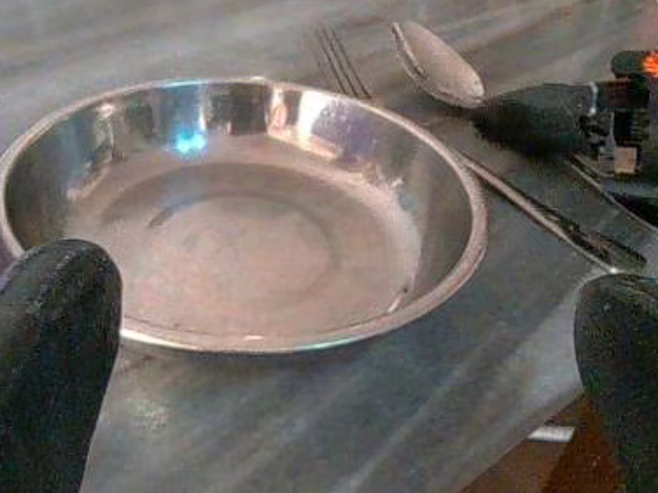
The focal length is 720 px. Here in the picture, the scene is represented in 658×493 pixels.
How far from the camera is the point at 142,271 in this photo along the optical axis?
22.4cm

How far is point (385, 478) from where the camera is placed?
184mm

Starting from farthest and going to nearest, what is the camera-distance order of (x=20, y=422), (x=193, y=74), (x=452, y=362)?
1. (x=193, y=74)
2. (x=452, y=362)
3. (x=20, y=422)

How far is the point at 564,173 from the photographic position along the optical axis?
319mm

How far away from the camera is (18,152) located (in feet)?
0.712

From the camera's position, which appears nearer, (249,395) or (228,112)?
(249,395)

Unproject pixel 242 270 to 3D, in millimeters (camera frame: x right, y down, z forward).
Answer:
(-29, 8, 239)

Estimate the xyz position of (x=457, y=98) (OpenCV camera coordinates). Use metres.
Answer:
(0.064, -0.074, 0.361)

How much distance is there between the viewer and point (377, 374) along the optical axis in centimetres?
21.1

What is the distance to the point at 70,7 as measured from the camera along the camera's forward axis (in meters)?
0.418

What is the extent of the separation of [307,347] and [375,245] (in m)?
0.089

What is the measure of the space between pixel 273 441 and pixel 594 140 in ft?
0.626

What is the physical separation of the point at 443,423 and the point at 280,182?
117 millimetres

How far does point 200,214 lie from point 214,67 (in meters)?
0.143

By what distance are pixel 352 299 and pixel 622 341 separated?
5.78 inches

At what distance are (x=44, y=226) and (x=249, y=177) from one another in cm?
8.1

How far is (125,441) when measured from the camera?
18.0cm

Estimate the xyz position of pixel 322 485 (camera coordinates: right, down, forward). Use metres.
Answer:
(-0.002, 0.060, 0.180)

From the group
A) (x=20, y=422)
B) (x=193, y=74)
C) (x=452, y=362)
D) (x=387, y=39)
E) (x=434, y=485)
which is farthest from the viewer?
(x=387, y=39)

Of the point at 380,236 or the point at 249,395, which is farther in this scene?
the point at 380,236

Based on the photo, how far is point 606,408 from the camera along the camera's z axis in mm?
92

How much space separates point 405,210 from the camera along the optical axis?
274 mm

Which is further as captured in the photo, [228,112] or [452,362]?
[228,112]
